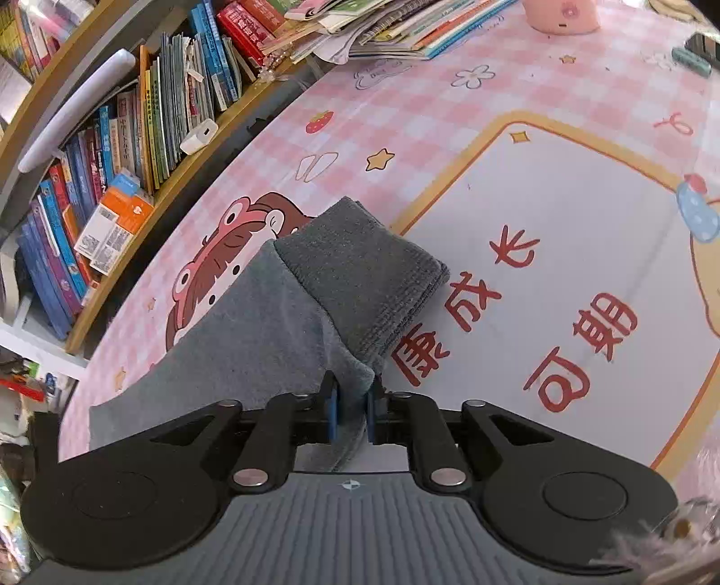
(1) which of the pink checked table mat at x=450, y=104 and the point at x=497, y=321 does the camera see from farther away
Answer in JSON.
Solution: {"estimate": "pink checked table mat at x=450, y=104"}
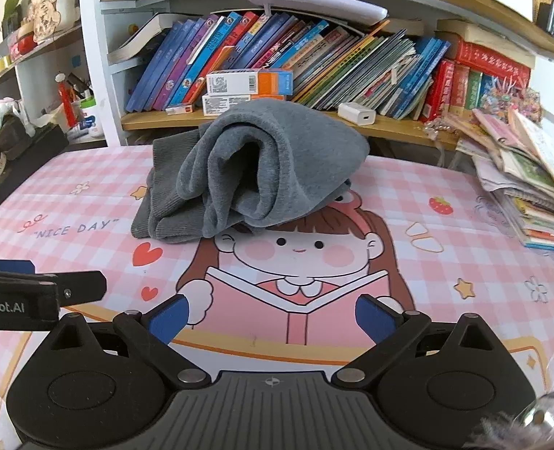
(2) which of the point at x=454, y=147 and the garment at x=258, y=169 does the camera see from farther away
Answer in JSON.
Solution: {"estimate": "point at x=454, y=147"}
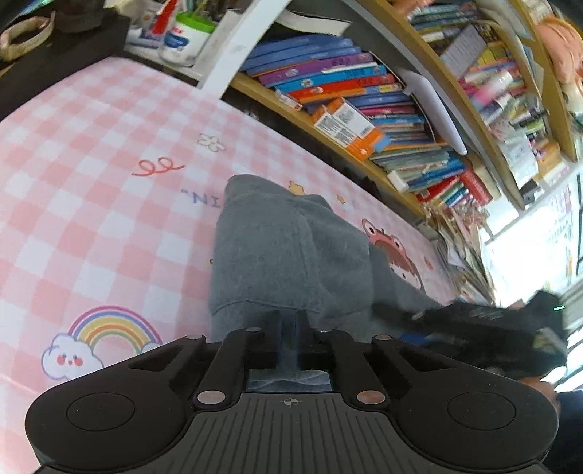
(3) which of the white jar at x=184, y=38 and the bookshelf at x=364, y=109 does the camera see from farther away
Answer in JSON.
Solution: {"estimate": "bookshelf"}
